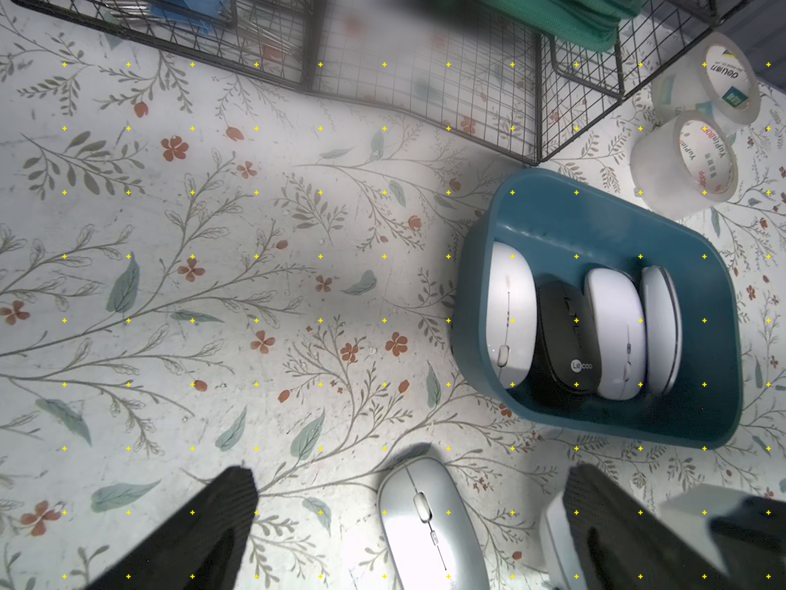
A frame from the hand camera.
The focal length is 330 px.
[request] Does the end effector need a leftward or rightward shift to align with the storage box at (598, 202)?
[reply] right
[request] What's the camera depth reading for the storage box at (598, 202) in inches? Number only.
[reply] 10
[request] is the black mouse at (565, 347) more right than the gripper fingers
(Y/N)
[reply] Y
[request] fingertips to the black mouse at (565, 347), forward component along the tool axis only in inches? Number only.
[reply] 6
